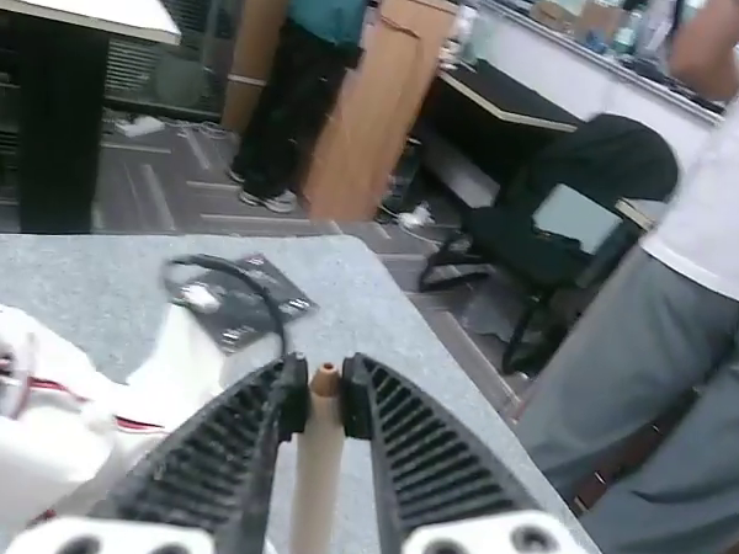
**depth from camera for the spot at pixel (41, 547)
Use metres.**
about 0.07 m

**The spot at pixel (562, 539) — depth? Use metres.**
about 0.07 m

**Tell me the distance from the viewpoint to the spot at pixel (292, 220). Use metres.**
about 1.90 m

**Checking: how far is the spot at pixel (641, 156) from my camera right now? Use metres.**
about 1.50 m

